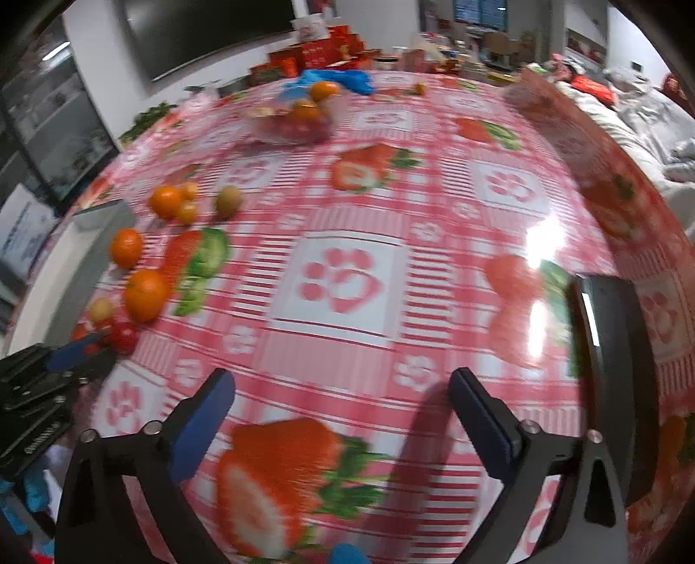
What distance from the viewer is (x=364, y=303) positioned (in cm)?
14.4

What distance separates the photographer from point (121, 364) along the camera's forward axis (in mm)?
145

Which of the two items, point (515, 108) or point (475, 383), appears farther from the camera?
point (515, 108)

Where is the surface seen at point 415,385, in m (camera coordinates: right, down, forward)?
(0.036, 0.042, 0.118)

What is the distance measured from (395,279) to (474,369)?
0.066 m

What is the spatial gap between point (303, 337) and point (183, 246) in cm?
14.3

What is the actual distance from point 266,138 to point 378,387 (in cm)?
26.4

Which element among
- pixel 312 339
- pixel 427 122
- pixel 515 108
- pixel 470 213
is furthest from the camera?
pixel 515 108

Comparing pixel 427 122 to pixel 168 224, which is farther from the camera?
pixel 427 122

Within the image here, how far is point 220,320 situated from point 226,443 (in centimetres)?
7.4

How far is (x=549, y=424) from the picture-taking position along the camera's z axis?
0.303ft

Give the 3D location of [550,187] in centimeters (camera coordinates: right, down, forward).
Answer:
(19.9, -10.4, 17.9)

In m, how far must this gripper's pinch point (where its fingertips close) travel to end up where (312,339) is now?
0.022

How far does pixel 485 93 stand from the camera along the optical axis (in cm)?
33.1

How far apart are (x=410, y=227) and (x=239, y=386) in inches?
5.62

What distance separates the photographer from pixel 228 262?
177 mm

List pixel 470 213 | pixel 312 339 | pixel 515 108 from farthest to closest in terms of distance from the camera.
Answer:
pixel 515 108 → pixel 470 213 → pixel 312 339

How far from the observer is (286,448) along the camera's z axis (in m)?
0.110

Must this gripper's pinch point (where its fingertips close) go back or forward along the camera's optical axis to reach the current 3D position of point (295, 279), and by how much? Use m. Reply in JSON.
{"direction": "forward", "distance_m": 0.030}

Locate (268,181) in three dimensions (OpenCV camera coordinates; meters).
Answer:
(-0.067, -0.108, 0.225)

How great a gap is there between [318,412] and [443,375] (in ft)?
0.204

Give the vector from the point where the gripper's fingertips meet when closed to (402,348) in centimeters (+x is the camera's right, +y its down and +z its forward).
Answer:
(2.9, -1.1, -0.1)

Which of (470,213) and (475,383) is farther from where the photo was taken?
(470,213)

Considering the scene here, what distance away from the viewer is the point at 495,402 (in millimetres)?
78

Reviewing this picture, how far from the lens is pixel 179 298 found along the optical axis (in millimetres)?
167

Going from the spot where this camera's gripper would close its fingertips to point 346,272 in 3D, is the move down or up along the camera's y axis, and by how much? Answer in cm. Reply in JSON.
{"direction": "up", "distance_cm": 5.1}

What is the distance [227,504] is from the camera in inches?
3.72
